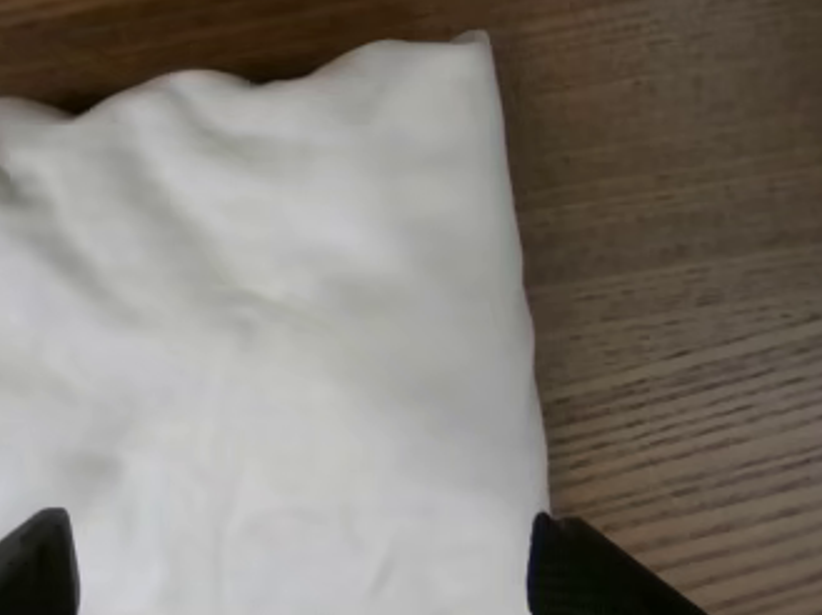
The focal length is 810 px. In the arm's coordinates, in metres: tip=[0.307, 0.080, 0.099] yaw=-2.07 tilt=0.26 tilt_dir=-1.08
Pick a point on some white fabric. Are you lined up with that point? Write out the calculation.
White fabric: at (148, 313)
Spot straight below the gripper: (262, 318)
Gap right in the image ≈ -0.026 m
Gap up in the image ≈ 0.002 m
Image right, in the arm's axes = (cos(yaw), sin(yaw)) = (cos(-2.07), sin(-2.07)) = (-0.479, -0.878)
Image up, in the arm's axes = (-sin(yaw), cos(yaw)) = (0.878, -0.479)
Move = gap right * image right + gap up * image up = -0.026 * (-0.479, -0.878) + 0.002 * (0.878, -0.479) = (0.014, 0.022) m
Target = tip + move = (0.307, 0.080) + (0.014, 0.022) = (0.321, 0.102) m
Distance to move = sqrt(0.014^2 + 0.022^2) = 0.026 m
Lined up (within 0.02 m)? 0.026 >= 0.02, so no
